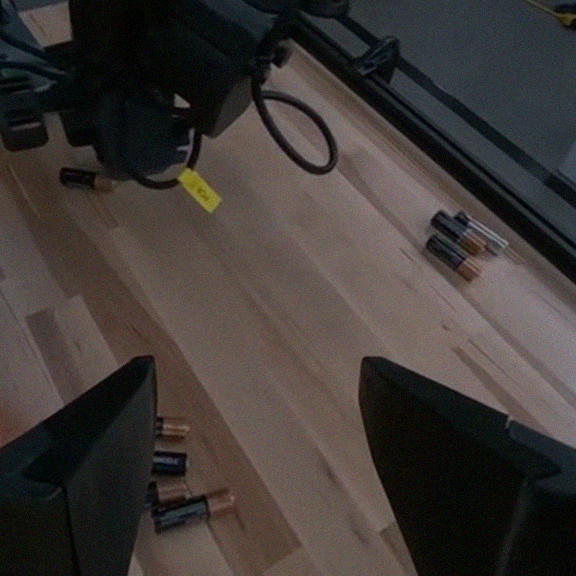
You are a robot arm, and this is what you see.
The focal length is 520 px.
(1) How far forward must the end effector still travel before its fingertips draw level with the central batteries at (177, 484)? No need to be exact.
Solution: Along where the gripper points, the separation between its tips and the central batteries at (177, 484) is 16 centimetres.
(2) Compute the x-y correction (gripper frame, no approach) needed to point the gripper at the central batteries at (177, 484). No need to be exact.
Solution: Aiming the tool tip at the central batteries at (177, 484) without moving forward requires 4 centimetres to the left and 17 centimetres down.
